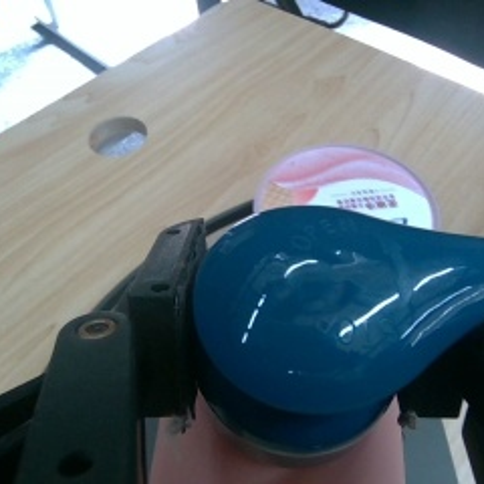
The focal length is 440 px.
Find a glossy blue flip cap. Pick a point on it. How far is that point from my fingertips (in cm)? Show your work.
Where the fingertips would meet: at (283, 271), depth ≈ 11.4 cm
Glossy blue flip cap: at (339, 295), depth ≈ 7.3 cm
Ahead = object depth − fingertip depth = 7.3 − 11.4 = -4.1 cm
Right of the fingertips ≈ 0.6 cm
Down from the fingertips ≈ 0.1 cm
Total distance = √(ahead² + right² + down²) = √((-4.1)² + 0.6² + 0.1²) = 4.1 cm
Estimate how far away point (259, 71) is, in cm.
41.9
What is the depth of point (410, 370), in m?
0.07
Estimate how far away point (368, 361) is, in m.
0.07
